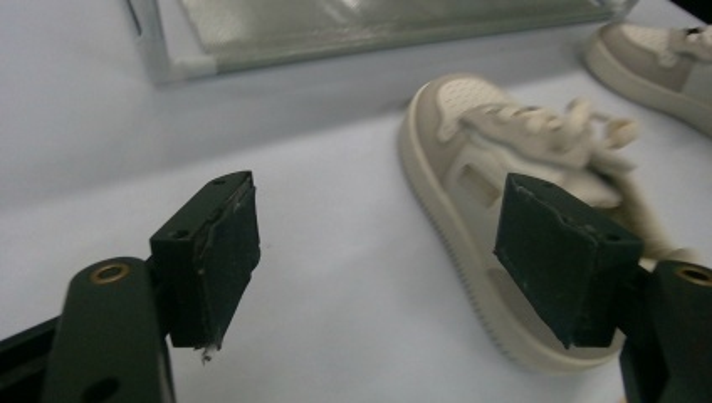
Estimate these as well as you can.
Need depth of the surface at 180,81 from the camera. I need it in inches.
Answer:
8.1 inches.
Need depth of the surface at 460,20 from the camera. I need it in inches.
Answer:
12.5 inches.
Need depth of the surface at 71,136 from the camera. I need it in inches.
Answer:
6.7 inches.
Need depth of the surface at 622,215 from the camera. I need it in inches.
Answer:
5.6 inches.
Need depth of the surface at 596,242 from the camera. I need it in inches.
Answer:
2.6 inches.
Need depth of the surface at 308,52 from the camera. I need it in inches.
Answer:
9.4 inches.
